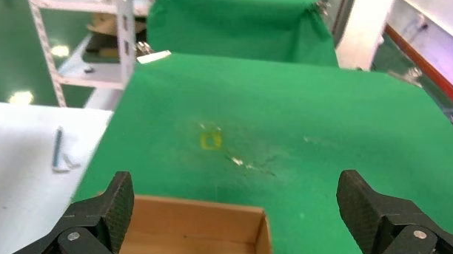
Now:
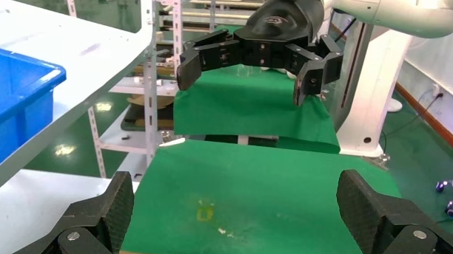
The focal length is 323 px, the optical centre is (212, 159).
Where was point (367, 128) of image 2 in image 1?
[357, 59]
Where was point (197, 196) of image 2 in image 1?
[197, 118]
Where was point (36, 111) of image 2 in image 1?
out of view
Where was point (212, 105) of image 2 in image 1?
[194, 24]
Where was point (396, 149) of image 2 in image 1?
hidden
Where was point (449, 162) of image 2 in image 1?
[431, 96]
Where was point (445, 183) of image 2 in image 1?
hidden
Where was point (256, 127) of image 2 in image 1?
[245, 52]
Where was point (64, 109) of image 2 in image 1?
out of view
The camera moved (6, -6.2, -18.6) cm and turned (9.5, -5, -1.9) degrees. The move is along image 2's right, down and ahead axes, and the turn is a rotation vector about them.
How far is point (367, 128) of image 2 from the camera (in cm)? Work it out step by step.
Match in image 1: (357, 59)
Lens distortion: small
Without the rotation = (357, 59) rotated by (-9.5, 5, 1.9) degrees = (389, 118)
Shift in x = 389 - 367 = 22 px
Pixels from centre = 389 - 212 = 177 px
Depth = (focal length * move right - pixels from centre * move ahead) / shift = (323 * 6 - 177 * (-18.6)) / 22 = (1938 - (-3292.2)) / 22 = 5230.2 / 22 = 237.7 cm
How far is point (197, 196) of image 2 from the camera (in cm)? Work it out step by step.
Match in image 1: (197, 118)
Lens distortion: small
Without the rotation = (197, 118) rotated by (-9.5, 5, 1.9) degrees = (226, 172)
Shift in x = 226 - 197 = 29 px
Pixels from centre = 226 - 212 = 14 px
Depth = (focal length * move right - pixels from centre * move ahead) / shift = (323 * 6 - 14 * (-18.6)) / 29 = (1938 - (-260.4)) / 29 = 2198.4 / 29 = 75.8 cm
